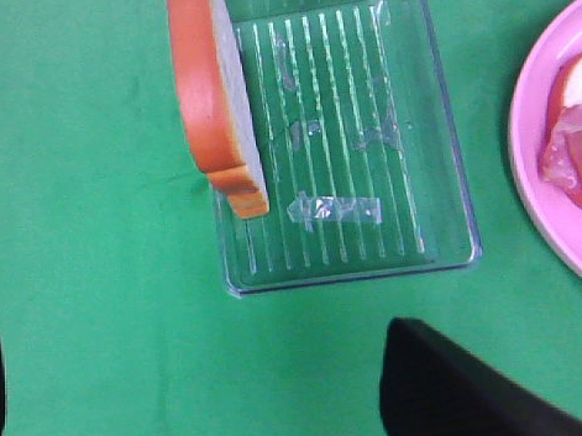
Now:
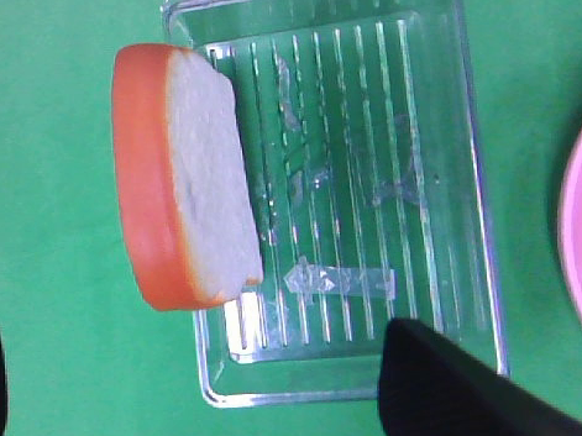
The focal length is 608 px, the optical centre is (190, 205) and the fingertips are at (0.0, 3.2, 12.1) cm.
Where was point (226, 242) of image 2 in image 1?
[249, 144]
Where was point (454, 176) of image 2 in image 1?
[423, 121]
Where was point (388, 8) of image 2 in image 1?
out of view
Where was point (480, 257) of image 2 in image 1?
[451, 184]
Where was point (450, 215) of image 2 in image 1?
[422, 153]
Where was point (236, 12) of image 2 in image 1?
out of view
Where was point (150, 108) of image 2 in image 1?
[198, 1]
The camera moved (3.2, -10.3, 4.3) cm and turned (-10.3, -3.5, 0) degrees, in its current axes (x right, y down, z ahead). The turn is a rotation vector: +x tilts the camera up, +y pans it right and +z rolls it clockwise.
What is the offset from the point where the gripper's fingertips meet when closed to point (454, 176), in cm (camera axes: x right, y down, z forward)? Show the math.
In image 1: (423, 121)
Lens distortion: small
With the camera's turn undone = (423, 121) rotated by (10.3, 3.5, 0) degrees = (478, 2)
Shift in y = 2 - 176 = -174 px
Pixels from centre = 2 - 205 = -203 px
Depth = (focal length * move down - pixels from centre * move ahead) / shift = (608 * (-10.3) - (-203) * 4.3) / (-174) = (-6262.4 - (-872.9)) / (-174) = -5389.5 / (-174) = 31.0 cm
Right of the camera ≈ 13.3 cm
Down from the camera ≈ -1.5 cm
From the fingertips = (right, down, depth) - fingertips = (13.3, -1.5, 31.0) - (0.0, 3.2, 12.1) = (13.3, -4.7, 18.9) cm
Would the fingertips close on that exact spot? no
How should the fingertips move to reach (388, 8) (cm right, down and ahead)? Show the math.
In image 1: out of view, so can't triangulate
Depth ≈ 31.2 cm
Right of the camera = (x - centre x) * depth / focal length = (388 - 190) * 31.2 / 608 = 10.2 cm
Down from the camera = (y - centre y) * depth / focal length = (8 - 205) * 31.2 / 608 = -10.1 cm
From the fingertips = (right, down, depth) - fingertips = (10.2, -10.1, 31.2) - (0.0, 3.2, 12.1) = (10.2, -13.3, 19.1) cm
Would the fingertips close on that exact spot? no
